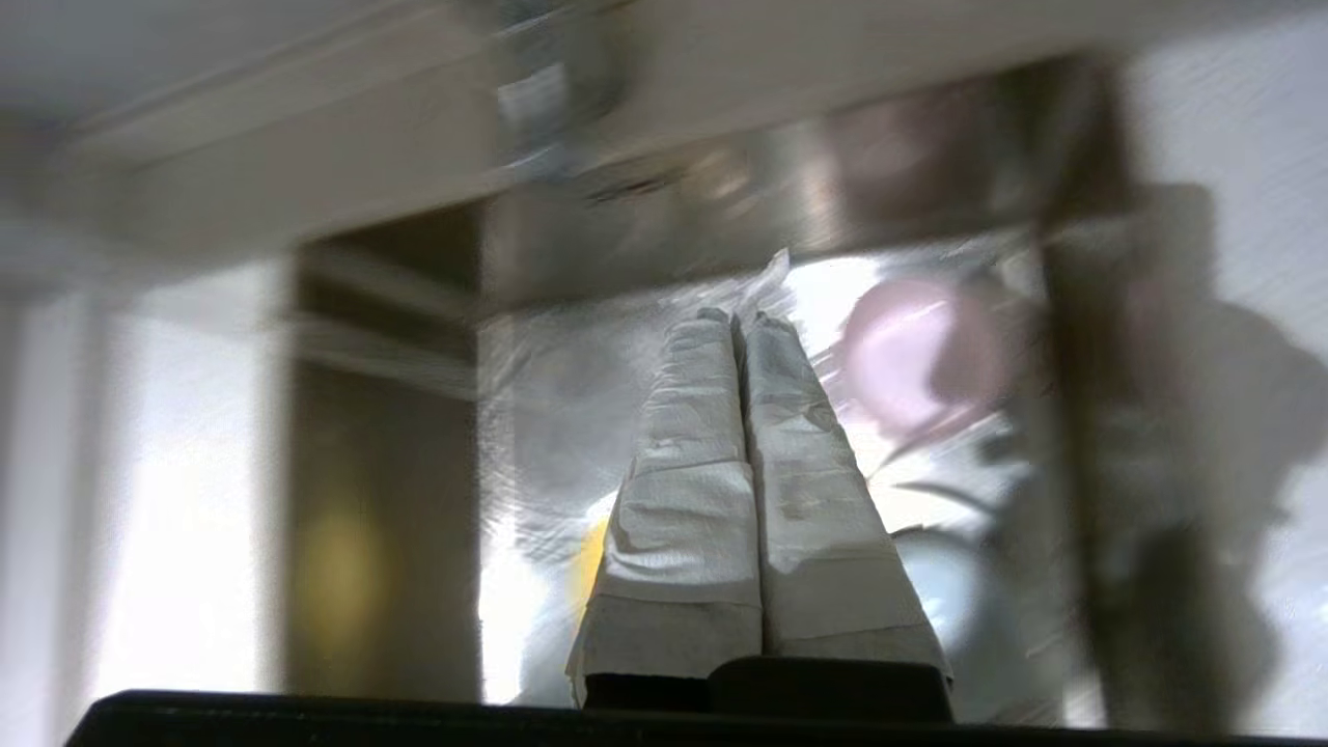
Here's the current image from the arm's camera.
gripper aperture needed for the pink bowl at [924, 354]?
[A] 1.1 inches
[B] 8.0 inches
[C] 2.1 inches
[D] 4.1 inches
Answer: D
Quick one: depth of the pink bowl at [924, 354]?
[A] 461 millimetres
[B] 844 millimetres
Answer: A
